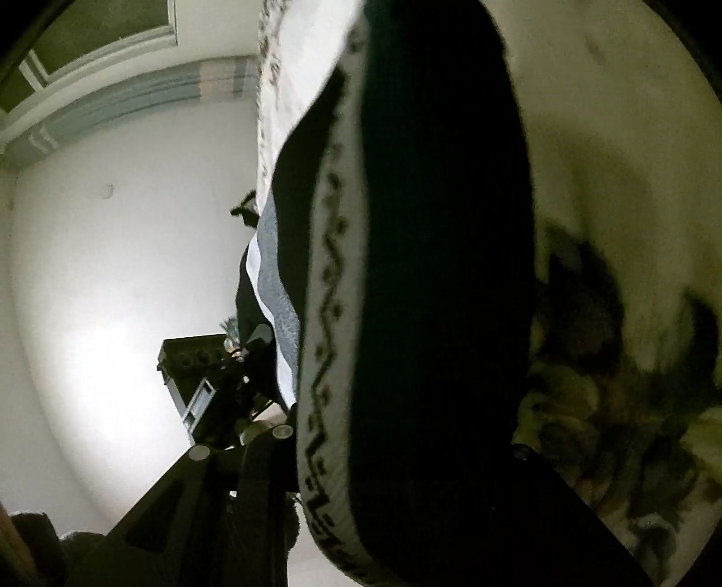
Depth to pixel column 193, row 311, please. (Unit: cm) 162.9 centimetres
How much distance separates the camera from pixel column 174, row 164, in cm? 139.8 centimetres
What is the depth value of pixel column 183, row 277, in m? 1.580 metres
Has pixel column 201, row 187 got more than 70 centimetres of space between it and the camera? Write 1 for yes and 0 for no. 1
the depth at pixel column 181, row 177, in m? 1.442 metres
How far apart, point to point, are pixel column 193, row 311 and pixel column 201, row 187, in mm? 838 millimetres
